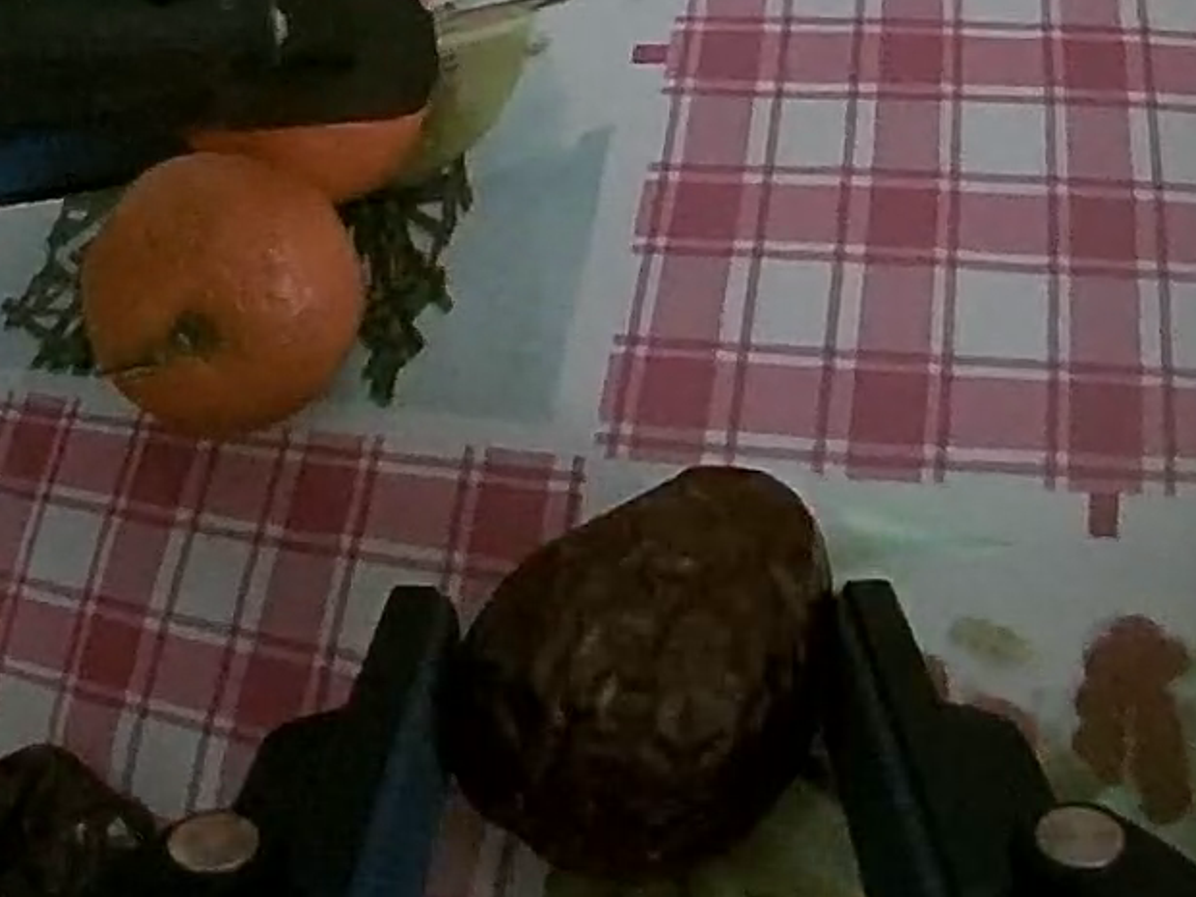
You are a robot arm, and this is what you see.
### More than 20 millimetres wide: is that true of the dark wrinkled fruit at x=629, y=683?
yes

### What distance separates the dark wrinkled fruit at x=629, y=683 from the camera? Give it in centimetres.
around 10.4 centimetres

